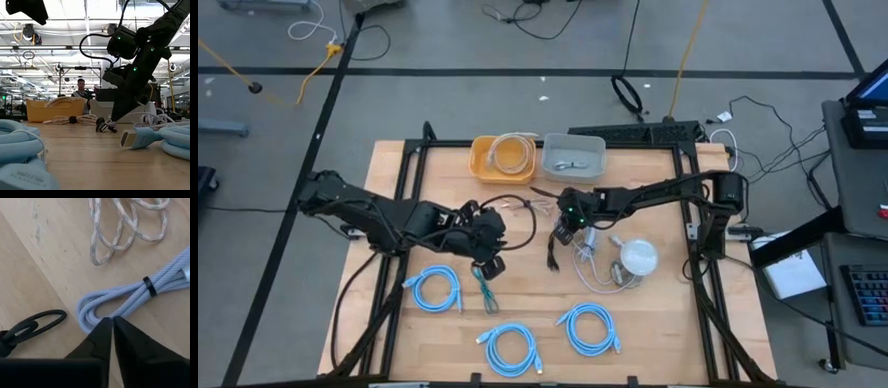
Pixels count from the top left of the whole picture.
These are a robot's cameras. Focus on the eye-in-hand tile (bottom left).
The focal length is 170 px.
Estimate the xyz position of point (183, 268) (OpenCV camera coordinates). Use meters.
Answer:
(0.051, -0.014, 0.099)

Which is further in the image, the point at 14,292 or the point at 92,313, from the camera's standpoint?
the point at 14,292

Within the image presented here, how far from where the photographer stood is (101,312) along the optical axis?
0.13m

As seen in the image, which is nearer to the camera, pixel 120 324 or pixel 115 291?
pixel 120 324

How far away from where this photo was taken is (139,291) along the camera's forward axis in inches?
4.19

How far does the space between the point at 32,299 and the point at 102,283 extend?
0.193 feet

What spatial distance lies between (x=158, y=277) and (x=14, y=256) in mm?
120

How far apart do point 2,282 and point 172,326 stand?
14.1 centimetres

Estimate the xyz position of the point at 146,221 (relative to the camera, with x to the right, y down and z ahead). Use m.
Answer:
(0.039, -0.053, 0.128)

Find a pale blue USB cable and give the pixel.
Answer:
(157, 282)

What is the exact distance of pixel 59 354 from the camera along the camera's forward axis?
12.8cm

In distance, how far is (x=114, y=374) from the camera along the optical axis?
4.60 inches

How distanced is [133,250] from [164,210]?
0.04 m

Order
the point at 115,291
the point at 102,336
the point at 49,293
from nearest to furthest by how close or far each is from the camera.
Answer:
the point at 102,336 → the point at 115,291 → the point at 49,293

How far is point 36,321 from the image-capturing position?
0.14 metres

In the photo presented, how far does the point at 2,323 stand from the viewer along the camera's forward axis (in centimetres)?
14.3

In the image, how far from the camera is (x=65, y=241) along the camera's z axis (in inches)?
5.54

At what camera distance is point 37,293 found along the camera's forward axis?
0.14 meters
